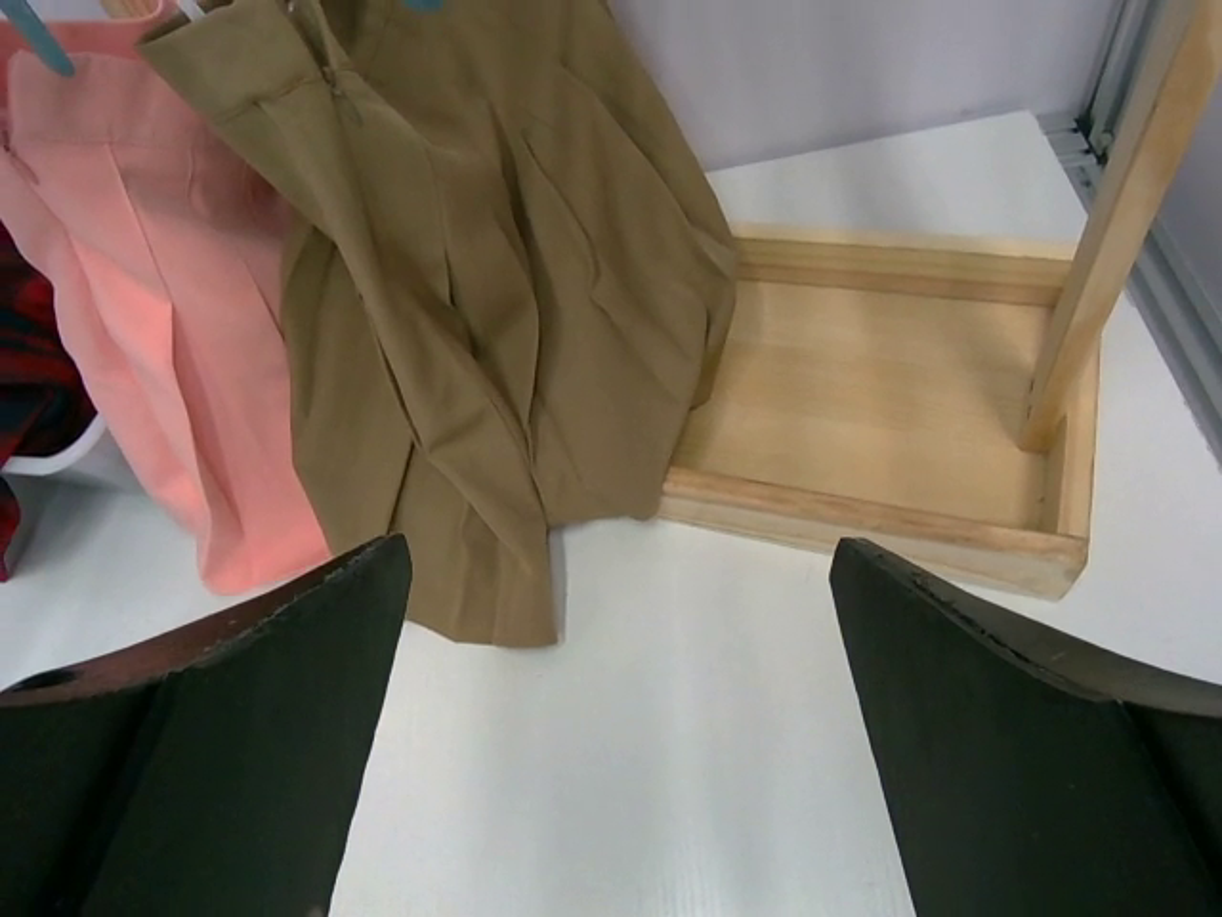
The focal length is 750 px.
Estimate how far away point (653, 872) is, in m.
0.398
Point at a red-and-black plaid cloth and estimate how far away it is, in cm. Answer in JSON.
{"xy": [31, 362], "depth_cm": 52.7}
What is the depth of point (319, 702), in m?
0.105
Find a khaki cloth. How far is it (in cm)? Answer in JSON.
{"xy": [506, 310], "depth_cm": 42.4}
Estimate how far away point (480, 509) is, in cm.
42.7
